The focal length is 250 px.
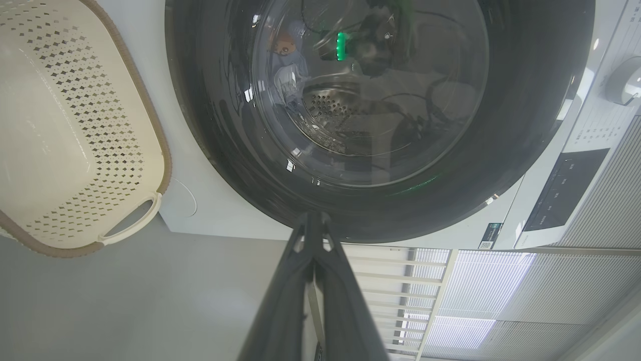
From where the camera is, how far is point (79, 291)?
13.78 inches

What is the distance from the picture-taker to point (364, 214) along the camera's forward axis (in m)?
0.370

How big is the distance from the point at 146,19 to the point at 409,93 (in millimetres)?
342

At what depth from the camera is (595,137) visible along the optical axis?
0.309 metres

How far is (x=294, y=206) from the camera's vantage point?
0.376 m

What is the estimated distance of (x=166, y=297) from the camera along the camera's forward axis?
20.45 inches

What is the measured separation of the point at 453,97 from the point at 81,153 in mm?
553

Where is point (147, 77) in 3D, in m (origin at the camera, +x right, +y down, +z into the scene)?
(-0.242, -0.135, 0.334)

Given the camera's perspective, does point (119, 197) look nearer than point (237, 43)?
No

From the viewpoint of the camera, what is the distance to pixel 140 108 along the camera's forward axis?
1.145 feet

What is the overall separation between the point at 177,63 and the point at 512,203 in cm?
50.2

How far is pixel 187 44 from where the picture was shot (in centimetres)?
27.4

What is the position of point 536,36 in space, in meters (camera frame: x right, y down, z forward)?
(0.203, -0.130, 0.220)

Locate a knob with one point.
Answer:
(624,82)

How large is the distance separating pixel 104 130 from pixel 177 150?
107mm

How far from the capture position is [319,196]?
1.239 ft

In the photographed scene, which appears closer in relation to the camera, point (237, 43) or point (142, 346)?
point (237, 43)

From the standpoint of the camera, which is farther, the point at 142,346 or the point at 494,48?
the point at 142,346
